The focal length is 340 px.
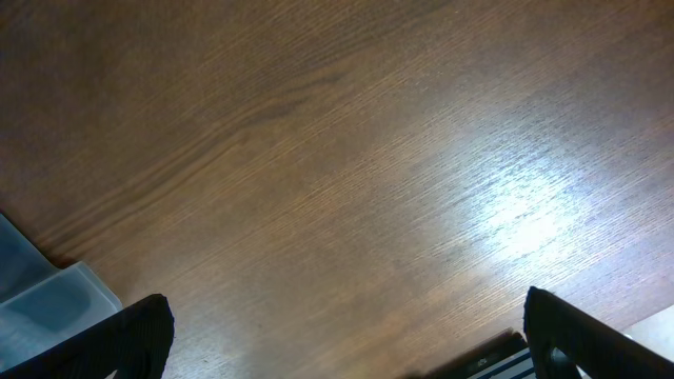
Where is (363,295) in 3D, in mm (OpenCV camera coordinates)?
(30, 107, 341)

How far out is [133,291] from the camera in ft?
1.091

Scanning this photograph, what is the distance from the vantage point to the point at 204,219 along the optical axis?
315 millimetres

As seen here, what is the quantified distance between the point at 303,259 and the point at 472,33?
0.247 m

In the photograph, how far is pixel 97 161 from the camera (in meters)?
0.297

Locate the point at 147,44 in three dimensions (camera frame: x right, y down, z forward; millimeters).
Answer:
(-150, -116, 273)

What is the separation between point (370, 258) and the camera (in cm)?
33.0

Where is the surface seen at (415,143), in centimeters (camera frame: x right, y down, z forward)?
(7.2, -3.9, 30.1)

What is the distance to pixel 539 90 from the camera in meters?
0.291

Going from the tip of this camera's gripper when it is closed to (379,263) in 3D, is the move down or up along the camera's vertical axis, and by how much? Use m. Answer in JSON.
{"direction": "down", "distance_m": 0.038}

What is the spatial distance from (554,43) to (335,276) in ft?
0.920

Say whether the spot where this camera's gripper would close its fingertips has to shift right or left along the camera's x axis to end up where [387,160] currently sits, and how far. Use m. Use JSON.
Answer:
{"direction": "right", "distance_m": 0.047}

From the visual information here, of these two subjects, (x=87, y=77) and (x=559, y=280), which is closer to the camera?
(x=87, y=77)

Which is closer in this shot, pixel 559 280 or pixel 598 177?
pixel 598 177

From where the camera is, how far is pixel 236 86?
284mm

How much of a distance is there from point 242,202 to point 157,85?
4.74 inches

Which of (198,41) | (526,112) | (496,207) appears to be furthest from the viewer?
(496,207)

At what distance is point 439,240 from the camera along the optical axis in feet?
1.074

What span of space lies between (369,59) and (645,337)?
1.361ft

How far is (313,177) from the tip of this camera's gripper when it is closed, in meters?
0.218

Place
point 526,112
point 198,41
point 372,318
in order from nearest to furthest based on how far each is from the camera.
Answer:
1. point 198,41
2. point 526,112
3. point 372,318

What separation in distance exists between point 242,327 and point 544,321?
32.0cm

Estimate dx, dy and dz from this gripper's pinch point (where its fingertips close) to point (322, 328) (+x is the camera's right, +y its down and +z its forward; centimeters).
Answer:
(-1.1, 11.0, 25.6)

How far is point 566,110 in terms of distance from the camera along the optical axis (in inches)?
11.69

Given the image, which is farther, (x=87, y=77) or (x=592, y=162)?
(x=592, y=162)

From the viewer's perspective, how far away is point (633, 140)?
0.306m

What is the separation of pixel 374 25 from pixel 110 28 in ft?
0.692
